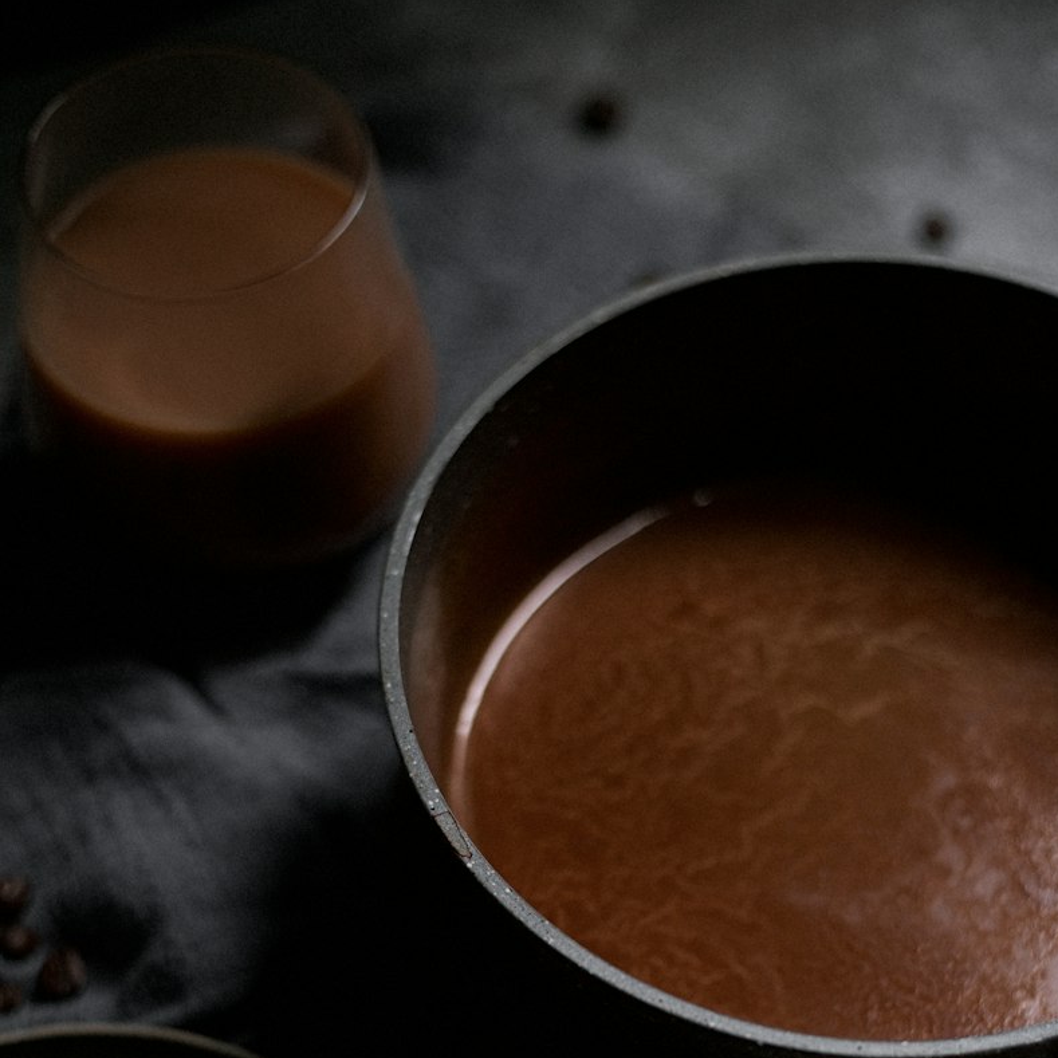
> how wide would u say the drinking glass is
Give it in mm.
81 millimetres
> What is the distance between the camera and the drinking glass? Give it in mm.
615 millimetres
